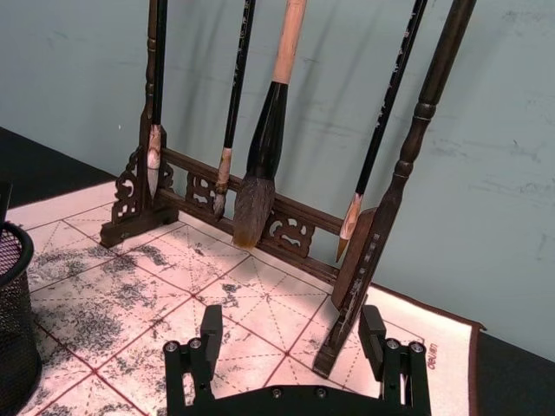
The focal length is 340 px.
(1) What depth would a depth sensor at the camera report for the surface at (472, 254)?
Solution: 344 millimeters
(2) Could you estimate how much farther the surface at (375, 70) is from the camera than the surface at (226, 329)?
Solution: 50 millimeters
(3) Is the surface at (518, 186) farther from the camera than the surface at (161, 201), or is it the other way around?
Solution: The surface at (161, 201)
(4) From the camera, how far is the surface at (521, 398)?
Solution: 277 millimeters
(5) What's the depth of the surface at (328, 350) in this frame?
Solution: 262 millimeters
(6) What's the as-the-crow-flies distance from the surface at (472, 254) to the surface at (226, 329)?
Solution: 254 millimeters
